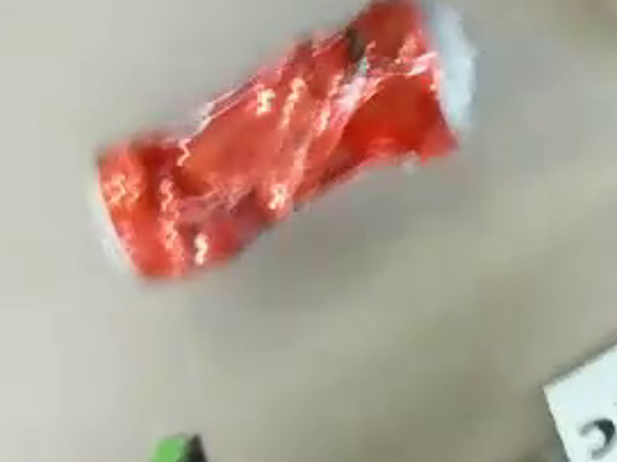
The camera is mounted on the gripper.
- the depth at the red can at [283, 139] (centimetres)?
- 25.6 centimetres.
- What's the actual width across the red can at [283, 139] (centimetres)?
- Best guess: 4.4 centimetres.
